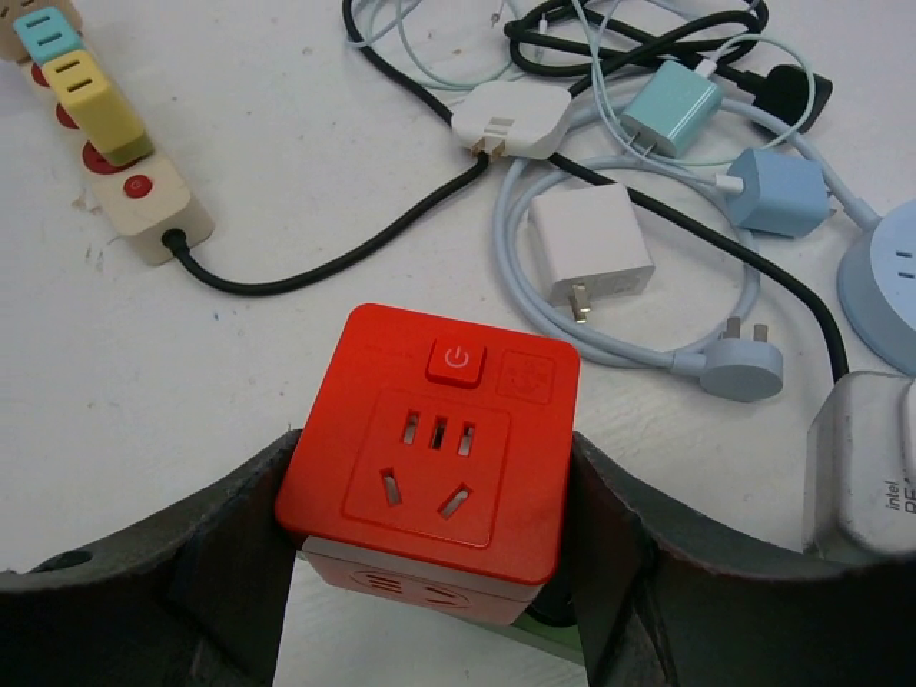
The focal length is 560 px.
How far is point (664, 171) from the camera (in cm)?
33.5
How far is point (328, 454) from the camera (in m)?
0.119
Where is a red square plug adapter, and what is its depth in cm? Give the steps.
Location: (421, 497)
Opposite edges: (301, 437), (563, 489)
Size in the image = sqrt((563 - 301)^2 + (489 - 437)^2) = 267 px
Actual size ≈ 5.7 cm
Distance = focal length * actual size / size in the image = 560 * 5.7 / 267 = 12.0 cm
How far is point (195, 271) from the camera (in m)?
0.305
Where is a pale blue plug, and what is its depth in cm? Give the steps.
Location: (783, 201)
Opposite edges: (745, 187), (830, 202)
Size in the image = sqrt((830 - 745)^2 + (202 - 187)^2) = 86 px
Actual size ≈ 4.5 cm
Distance = focal length * actual size / size in the image = 560 * 4.5 / 86 = 29.3 cm
